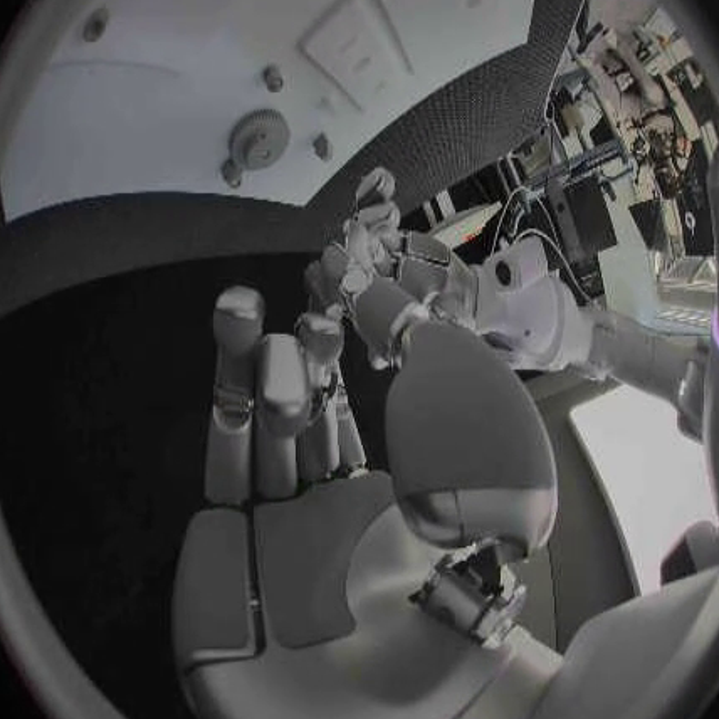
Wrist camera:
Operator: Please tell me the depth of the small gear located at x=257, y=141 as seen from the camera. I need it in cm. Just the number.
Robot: 15.3
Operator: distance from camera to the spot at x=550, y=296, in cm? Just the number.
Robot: 22.3
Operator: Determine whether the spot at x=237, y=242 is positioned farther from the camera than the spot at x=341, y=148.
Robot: yep
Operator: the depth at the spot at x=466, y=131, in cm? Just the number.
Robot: 30.0
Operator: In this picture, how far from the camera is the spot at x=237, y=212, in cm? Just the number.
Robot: 25.9
